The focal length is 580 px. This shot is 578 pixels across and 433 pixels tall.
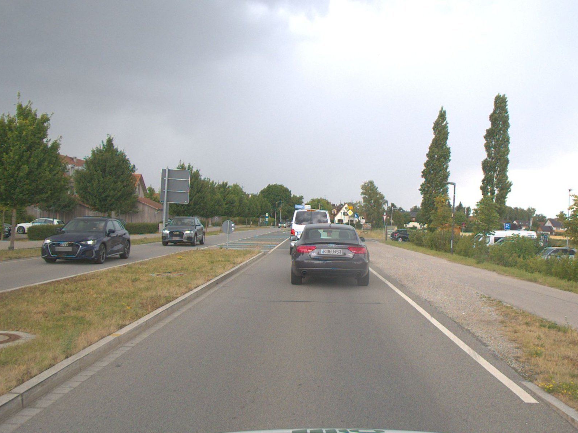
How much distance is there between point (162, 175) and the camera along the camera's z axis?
2029 inches

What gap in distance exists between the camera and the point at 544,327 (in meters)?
9.03

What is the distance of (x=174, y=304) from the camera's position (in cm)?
956

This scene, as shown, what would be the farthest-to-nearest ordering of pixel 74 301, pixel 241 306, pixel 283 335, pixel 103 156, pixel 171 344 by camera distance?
1. pixel 103 156
2. pixel 241 306
3. pixel 74 301
4. pixel 283 335
5. pixel 171 344

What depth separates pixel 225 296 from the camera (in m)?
11.4

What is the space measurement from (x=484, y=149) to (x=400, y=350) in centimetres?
6780

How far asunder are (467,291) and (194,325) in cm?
827

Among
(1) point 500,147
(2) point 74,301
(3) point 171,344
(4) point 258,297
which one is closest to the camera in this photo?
(3) point 171,344

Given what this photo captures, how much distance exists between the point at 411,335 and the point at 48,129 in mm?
25760

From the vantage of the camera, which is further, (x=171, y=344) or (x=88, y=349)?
(x=171, y=344)

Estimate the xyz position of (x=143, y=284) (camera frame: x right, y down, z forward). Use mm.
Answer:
(-3020, 1350, 12279)

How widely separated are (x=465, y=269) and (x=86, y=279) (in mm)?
14892

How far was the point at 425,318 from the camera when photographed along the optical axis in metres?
9.08

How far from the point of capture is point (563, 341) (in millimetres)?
7856

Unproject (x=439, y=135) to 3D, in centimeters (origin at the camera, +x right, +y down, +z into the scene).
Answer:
(1813, -933, 6968)

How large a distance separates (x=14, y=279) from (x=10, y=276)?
49cm

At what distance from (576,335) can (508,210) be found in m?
65.0

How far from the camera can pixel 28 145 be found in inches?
1091

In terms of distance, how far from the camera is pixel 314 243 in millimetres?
12756

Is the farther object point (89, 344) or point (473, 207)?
point (473, 207)

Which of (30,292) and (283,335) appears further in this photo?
(30,292)

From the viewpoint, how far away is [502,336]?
8.18 m

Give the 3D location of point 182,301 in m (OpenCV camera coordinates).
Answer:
(-1.81, 1.38, 10.00)
